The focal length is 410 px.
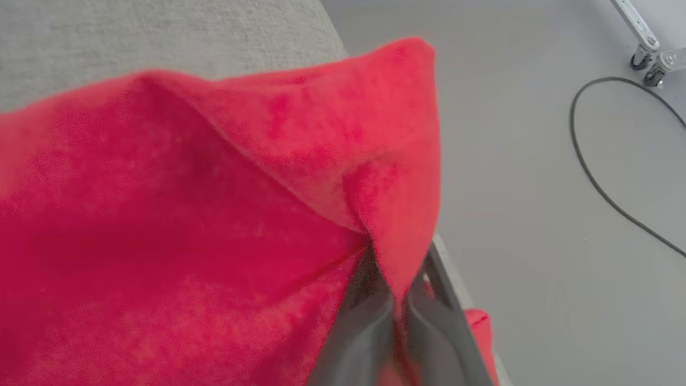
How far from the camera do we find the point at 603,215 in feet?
1.77

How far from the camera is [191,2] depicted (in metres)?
0.21

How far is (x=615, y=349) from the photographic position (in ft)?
1.50

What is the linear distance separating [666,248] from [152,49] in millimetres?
668

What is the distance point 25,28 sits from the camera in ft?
0.59

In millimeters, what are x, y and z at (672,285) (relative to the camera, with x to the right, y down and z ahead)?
(461, 130, 507)

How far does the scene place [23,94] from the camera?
163 millimetres

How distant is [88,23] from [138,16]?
2.0 cm

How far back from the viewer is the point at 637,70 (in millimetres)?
704

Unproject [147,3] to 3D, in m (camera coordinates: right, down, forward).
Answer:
(-0.091, -0.089, 0.205)

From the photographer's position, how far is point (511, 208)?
1.709 feet

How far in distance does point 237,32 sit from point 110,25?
0.05 metres

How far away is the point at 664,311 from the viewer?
488 mm

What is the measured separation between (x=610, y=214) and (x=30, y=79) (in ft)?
2.07

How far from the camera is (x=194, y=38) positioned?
0.20 metres

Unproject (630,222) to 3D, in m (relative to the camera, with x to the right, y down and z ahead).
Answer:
(0.418, 0.042, 0.542)
